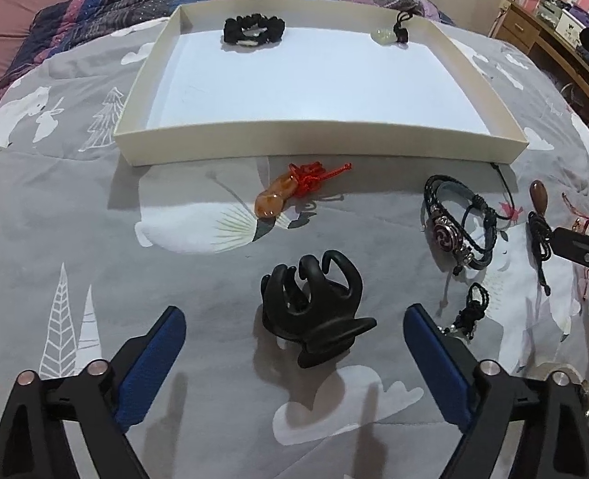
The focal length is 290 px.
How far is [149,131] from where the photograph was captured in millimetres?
148

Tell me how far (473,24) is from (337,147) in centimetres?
316.1

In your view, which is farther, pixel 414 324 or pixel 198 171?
pixel 198 171

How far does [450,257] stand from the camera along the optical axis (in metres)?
0.167

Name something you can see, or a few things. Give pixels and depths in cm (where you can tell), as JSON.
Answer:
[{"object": "black scrunchie", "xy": [254, 29], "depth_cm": 25.7}, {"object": "pale pendant", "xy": [387, 35], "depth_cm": 27.0}, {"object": "red knot", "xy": [277, 199], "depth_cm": 16.7}, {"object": "black leather bracelet", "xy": [462, 225]}, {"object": "shallow white box", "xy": [312, 141], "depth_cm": 17.5}]

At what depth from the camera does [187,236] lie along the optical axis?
15.9cm

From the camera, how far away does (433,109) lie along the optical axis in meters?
0.228

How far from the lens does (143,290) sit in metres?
0.144

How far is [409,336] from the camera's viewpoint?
0.102 meters

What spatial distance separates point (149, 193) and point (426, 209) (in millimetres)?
183

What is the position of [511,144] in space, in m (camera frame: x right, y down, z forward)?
(0.185, -0.079, 0.184)

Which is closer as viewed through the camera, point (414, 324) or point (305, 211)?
point (414, 324)

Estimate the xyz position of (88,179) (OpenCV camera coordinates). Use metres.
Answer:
(-0.151, -0.043, 0.170)

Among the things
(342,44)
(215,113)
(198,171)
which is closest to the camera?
(198,171)

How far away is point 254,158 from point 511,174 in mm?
229

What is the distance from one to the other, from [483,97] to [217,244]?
291 mm

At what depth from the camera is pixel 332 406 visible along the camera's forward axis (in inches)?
5.03

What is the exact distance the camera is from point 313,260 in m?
0.126
